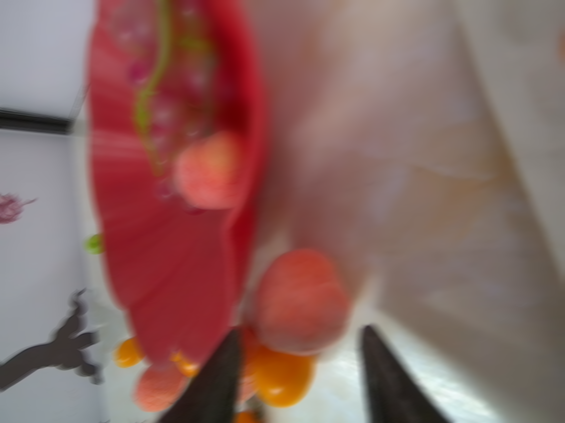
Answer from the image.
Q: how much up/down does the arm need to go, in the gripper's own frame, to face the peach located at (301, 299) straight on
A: 0.6 in up relative to the gripper axis.
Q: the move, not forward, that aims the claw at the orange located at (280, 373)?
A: Translate 0.3 in left and 1.2 in down.
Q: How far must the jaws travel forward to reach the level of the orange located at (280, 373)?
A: Estimated 0.2 in.
